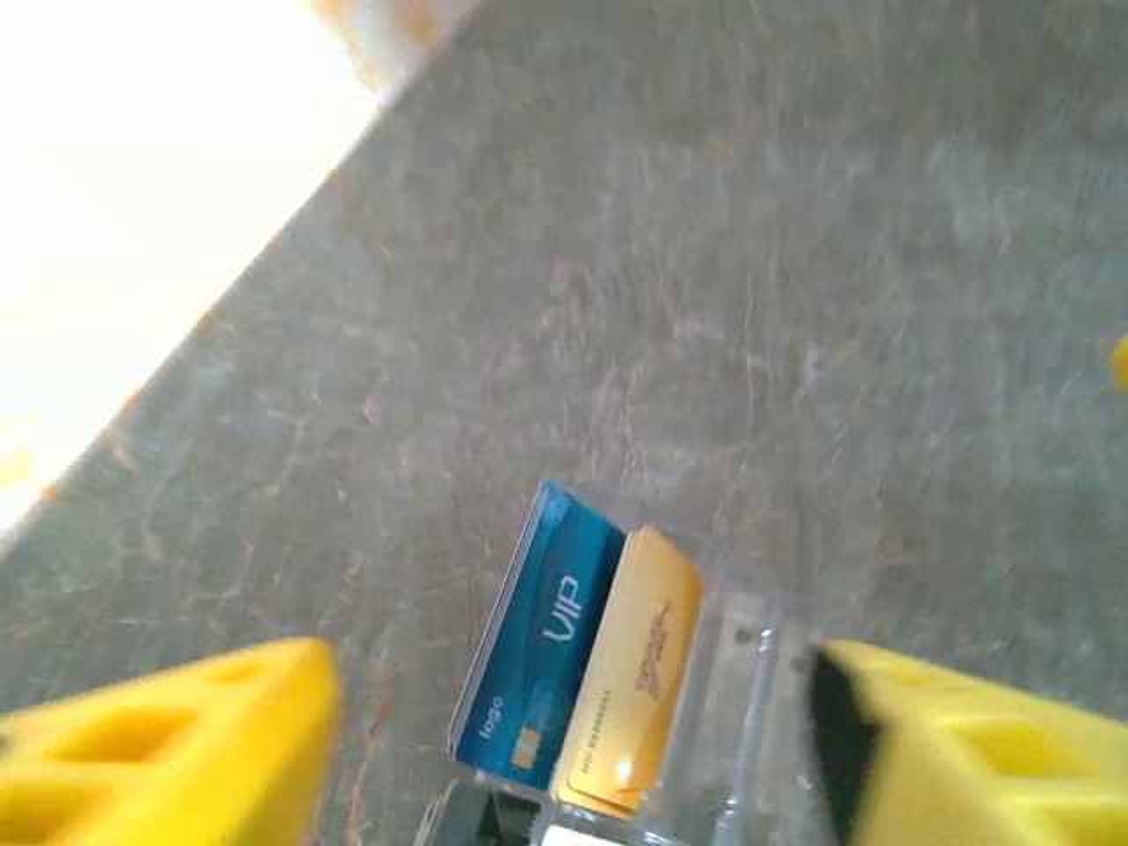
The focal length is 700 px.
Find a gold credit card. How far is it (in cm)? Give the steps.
Location: (612, 749)
Endpoints: (594, 810), (676, 547)
Size in the image = sqrt((676 - 594)**2 + (810 - 547)**2) = 275 px
Actual size ~ 8.9 cm
Depth = focal length * actual size / size in the image = 700 * 8.9 / 275 = 22.7 cm
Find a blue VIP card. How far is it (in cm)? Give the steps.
Location: (522, 686)
Endpoints: (492, 772), (588, 507)
Size in the image = sqrt((588 - 492)**2 + (772 - 507)**2) = 282 px
Actual size ~ 8.7 cm
Depth = focal length * actual size / size in the image = 700 * 8.7 / 282 = 21.6 cm
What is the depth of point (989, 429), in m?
0.33
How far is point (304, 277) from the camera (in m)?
0.46
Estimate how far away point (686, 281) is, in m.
0.41
